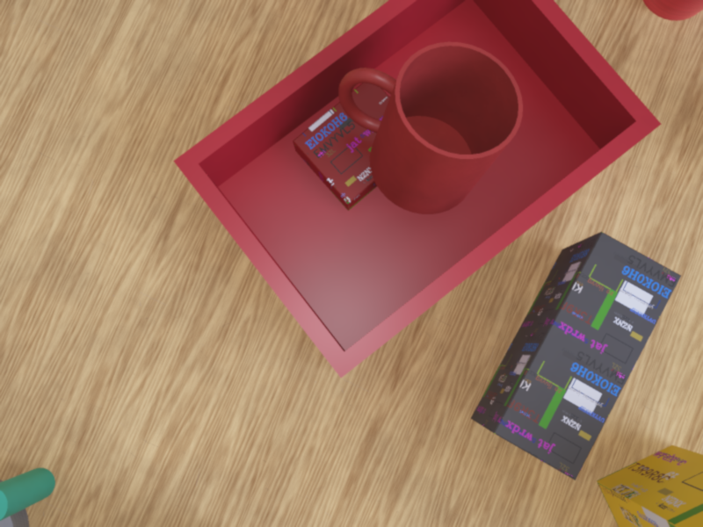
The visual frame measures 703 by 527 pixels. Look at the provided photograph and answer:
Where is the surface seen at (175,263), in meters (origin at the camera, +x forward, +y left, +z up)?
(0.553, 0.147, 0.000)

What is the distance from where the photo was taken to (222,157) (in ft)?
1.67

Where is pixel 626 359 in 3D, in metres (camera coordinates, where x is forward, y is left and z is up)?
(0.454, -0.188, -0.066)

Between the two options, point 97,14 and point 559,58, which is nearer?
point 559,58

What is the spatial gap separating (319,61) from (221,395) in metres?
0.28

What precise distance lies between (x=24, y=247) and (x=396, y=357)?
0.32 m

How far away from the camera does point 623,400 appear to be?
1.768 feet

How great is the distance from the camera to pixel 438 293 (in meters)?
0.47

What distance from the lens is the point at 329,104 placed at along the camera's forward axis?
0.57 meters

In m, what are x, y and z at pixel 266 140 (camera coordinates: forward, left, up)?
(0.542, 0.069, 0.100)

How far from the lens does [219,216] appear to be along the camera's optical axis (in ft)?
1.58

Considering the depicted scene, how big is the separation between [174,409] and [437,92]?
32.6 centimetres

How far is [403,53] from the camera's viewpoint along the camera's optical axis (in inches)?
22.50

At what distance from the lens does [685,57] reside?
574mm

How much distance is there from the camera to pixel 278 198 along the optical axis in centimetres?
55.7

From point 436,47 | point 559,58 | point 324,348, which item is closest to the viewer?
point 436,47

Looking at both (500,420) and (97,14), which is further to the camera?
(97,14)

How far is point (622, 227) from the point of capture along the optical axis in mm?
556

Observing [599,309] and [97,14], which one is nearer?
[599,309]

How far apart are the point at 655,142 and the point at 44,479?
569mm

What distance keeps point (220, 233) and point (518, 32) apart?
0.979ft

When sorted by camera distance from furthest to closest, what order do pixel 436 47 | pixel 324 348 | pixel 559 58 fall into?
1. pixel 559 58
2. pixel 324 348
3. pixel 436 47

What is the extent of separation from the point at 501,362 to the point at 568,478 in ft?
0.35
